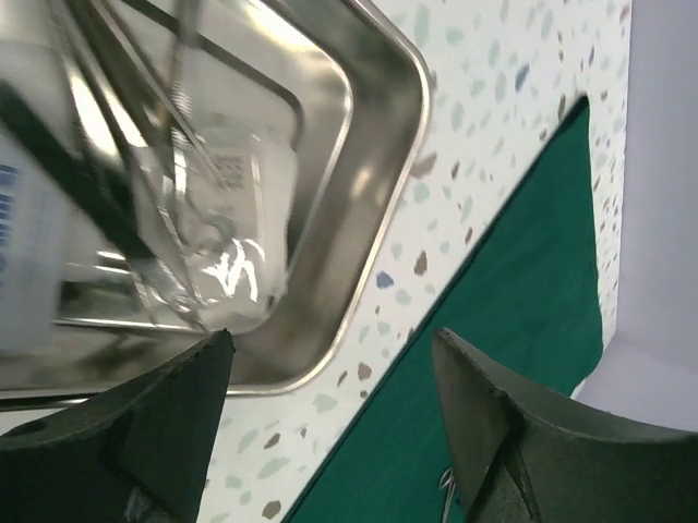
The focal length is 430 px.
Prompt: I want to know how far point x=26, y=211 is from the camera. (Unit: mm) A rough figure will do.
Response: Approx. 124 millimetres

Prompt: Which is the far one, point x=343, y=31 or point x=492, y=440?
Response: Point x=343, y=31

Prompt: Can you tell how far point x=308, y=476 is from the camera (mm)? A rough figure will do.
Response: Approx. 308 millimetres

